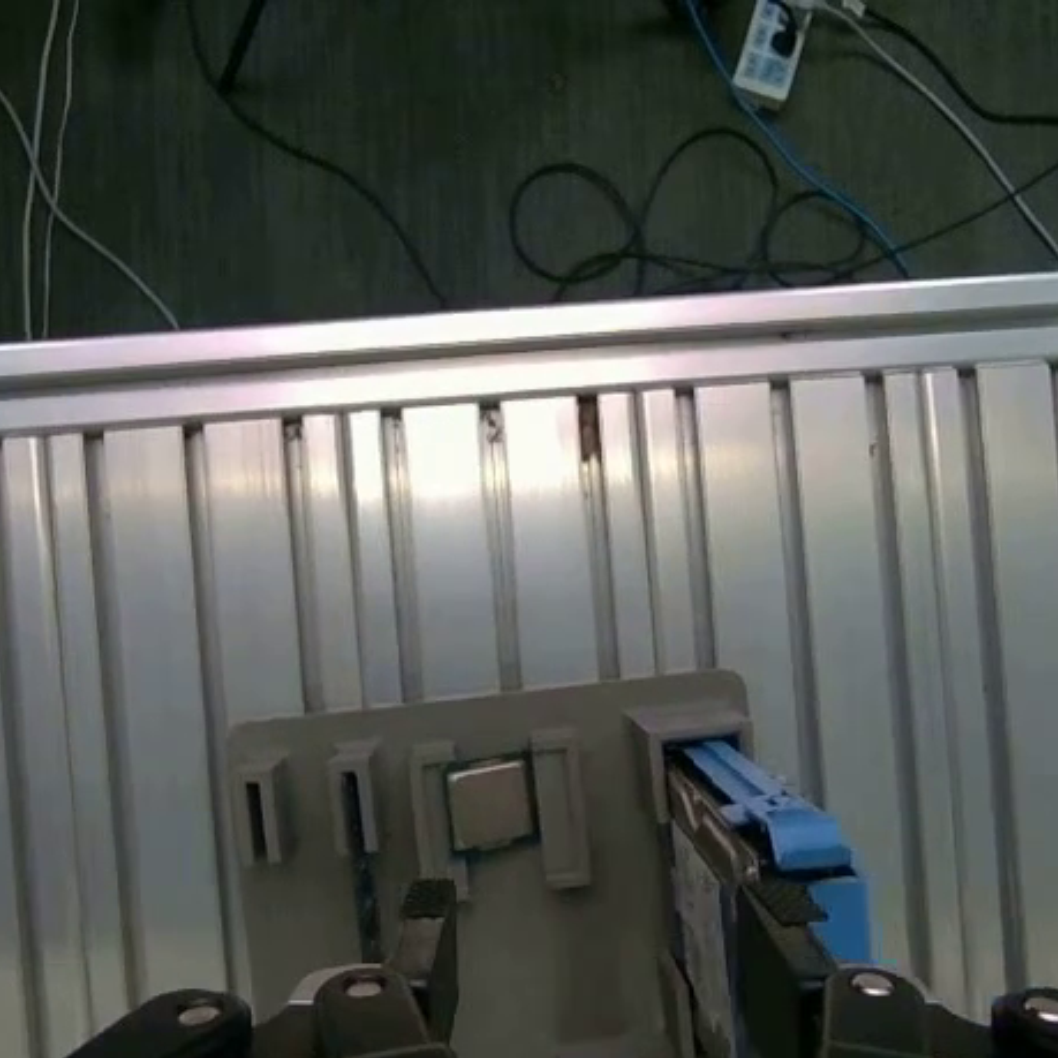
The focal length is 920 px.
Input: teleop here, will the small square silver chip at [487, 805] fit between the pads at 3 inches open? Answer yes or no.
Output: yes
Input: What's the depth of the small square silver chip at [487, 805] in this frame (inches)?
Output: 13.9
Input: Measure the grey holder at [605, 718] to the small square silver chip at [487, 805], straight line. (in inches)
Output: 2.2
